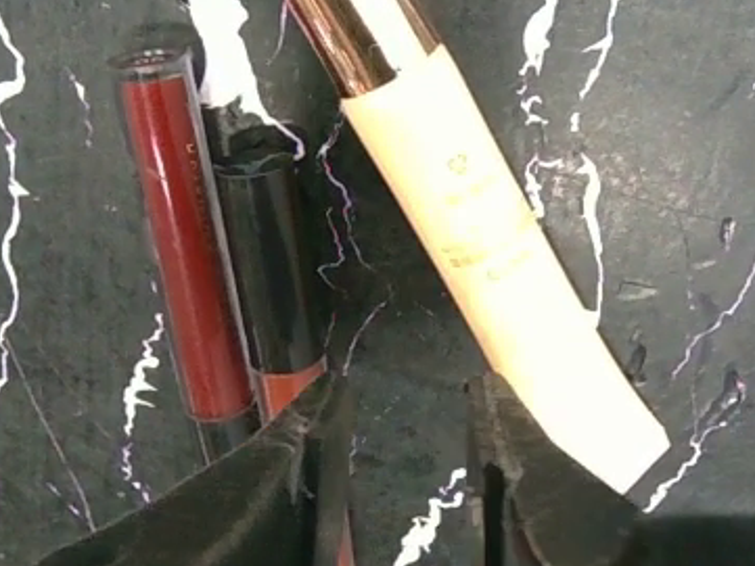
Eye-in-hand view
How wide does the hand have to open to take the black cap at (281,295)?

1.4 cm

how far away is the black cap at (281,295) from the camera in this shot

15.8 cm

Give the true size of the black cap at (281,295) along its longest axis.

4.3 cm

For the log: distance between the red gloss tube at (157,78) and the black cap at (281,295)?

4.1 cm

